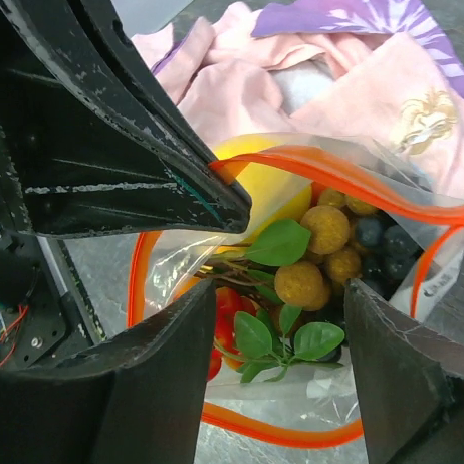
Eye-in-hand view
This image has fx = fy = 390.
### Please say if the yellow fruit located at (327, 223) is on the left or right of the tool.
Right

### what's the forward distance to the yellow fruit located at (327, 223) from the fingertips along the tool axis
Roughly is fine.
6 cm

